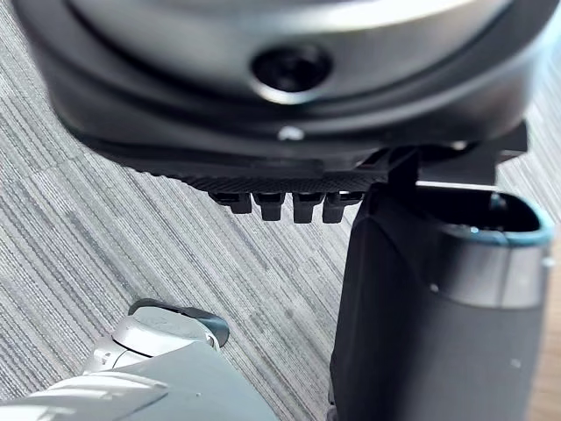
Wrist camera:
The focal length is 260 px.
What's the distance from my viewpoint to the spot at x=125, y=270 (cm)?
about 51.3 centimeters

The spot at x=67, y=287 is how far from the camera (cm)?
about 46.9 centimeters

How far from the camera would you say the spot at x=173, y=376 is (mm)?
about 196 millimeters

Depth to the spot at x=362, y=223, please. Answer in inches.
about 2.6 inches

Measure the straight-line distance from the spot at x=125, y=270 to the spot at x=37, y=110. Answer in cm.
about 34.6 centimeters

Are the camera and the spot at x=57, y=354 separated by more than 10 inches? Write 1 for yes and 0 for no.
1

